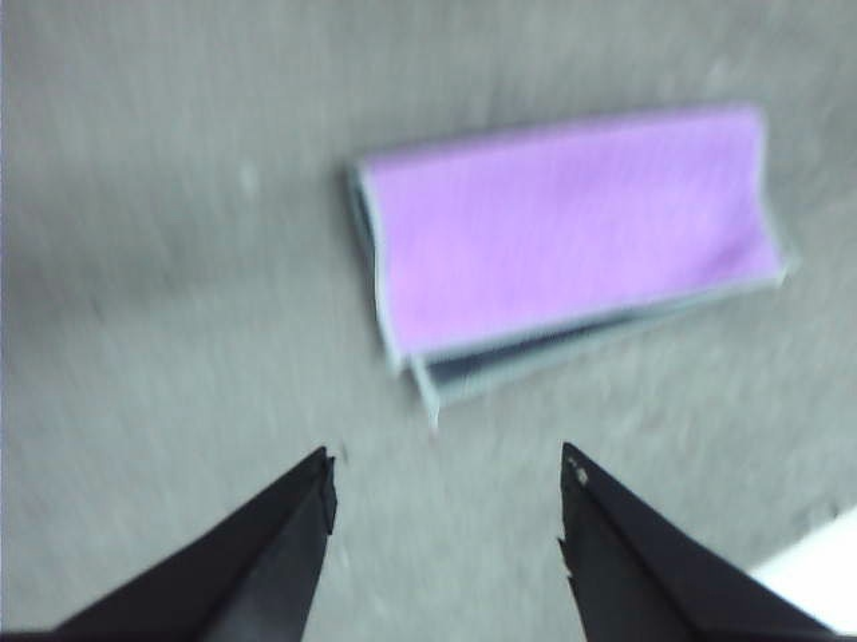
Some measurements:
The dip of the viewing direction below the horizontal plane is 71 deg.
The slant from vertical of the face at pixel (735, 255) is 79 deg.
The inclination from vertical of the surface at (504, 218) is 79 deg.
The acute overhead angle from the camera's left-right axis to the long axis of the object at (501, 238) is 13 deg.
